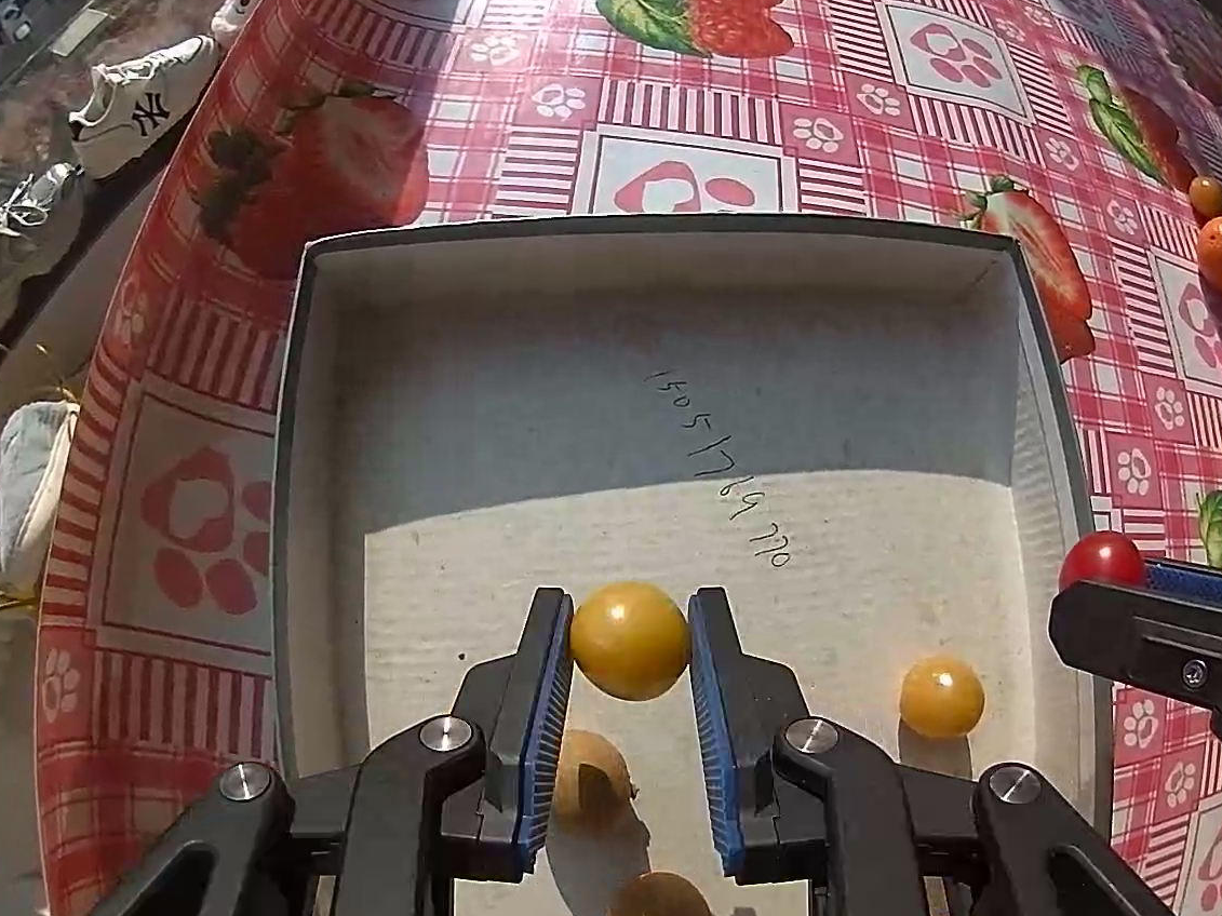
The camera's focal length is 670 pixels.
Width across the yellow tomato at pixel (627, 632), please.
0.020 meters
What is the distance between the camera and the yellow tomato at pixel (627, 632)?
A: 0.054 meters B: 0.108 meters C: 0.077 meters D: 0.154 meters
B
